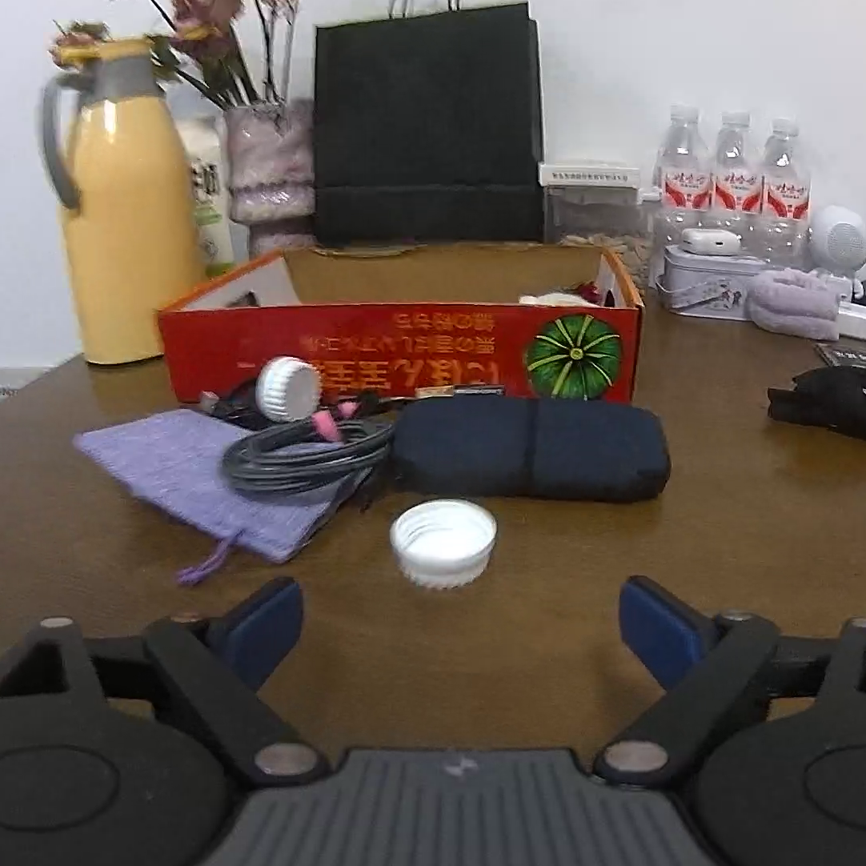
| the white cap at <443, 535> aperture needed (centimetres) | 4.2 |
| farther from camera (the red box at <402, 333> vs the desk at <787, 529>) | red box |
